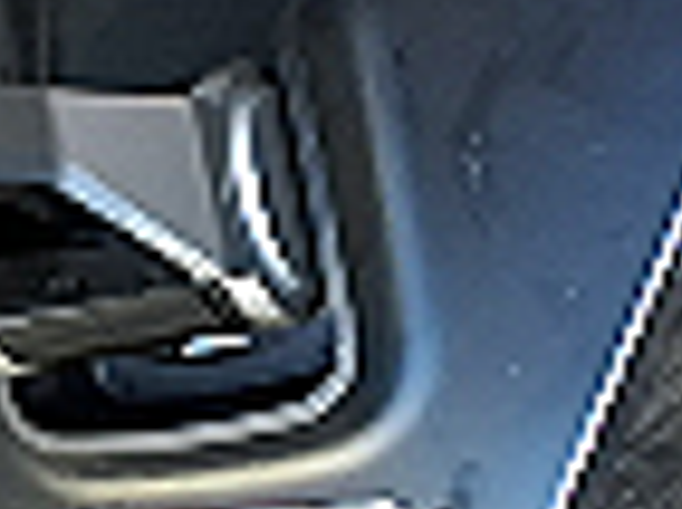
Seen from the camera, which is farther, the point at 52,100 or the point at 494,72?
the point at 494,72

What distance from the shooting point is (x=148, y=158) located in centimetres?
32.0

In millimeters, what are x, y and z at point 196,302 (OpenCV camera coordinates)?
(-64, 22, 371)

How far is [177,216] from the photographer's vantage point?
32.8cm

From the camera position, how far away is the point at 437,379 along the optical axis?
0.406 m

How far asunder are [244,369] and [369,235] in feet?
0.382

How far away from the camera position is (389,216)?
0.420m

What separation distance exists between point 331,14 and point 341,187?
91 mm

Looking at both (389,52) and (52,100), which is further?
(389,52)

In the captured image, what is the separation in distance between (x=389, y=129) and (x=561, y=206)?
94 millimetres

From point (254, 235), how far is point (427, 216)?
97mm

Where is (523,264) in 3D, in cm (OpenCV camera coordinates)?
(8.6, 0.5, 39.7)

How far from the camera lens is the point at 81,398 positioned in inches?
19.39

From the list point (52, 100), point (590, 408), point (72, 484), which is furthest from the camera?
point (72, 484)

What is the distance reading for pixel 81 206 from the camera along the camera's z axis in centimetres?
30.3

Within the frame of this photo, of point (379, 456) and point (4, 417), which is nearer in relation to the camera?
point (379, 456)

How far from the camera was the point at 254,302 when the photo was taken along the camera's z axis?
14.75 inches

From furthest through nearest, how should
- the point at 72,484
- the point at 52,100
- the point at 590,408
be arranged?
the point at 72,484 > the point at 590,408 > the point at 52,100

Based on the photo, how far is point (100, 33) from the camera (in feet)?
1.718

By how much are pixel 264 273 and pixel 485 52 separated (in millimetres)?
154

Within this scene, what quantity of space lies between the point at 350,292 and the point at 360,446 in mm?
78

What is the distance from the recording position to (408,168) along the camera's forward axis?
0.419 metres

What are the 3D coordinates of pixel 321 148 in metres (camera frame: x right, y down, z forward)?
(-0.009, -0.050, 0.404)
